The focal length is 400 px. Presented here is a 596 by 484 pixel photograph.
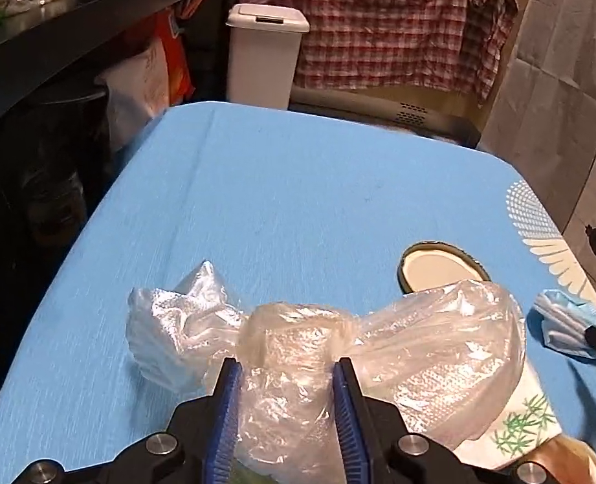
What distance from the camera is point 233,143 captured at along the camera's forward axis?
1.287 feet

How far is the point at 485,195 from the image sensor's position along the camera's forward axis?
413 mm

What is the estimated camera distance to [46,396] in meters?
0.17

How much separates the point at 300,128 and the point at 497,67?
93.6 cm

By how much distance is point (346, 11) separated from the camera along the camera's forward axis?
99.2 centimetres

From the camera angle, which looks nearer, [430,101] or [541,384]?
[541,384]

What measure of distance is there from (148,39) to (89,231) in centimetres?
47.3

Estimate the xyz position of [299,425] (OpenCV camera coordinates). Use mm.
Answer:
(1, 51, 104)

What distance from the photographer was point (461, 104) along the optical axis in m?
1.23

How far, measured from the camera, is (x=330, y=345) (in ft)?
0.40

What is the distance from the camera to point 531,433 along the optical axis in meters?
0.15

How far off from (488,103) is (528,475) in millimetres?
1269

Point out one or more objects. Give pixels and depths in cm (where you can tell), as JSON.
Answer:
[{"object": "blue table", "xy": [302, 185], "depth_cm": 35.5}, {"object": "mask", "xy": [563, 323], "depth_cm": 25.3}, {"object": "crumpled clear plastic bag", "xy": [288, 358]}, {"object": "white pedal bin", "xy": [265, 55], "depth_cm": 89.0}]

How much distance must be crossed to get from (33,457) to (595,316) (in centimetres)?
39.6

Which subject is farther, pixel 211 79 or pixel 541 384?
pixel 211 79

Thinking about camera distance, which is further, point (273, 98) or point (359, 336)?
point (273, 98)

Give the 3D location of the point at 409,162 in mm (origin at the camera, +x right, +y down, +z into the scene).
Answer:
(126, -91, 431)

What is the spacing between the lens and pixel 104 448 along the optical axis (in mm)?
159
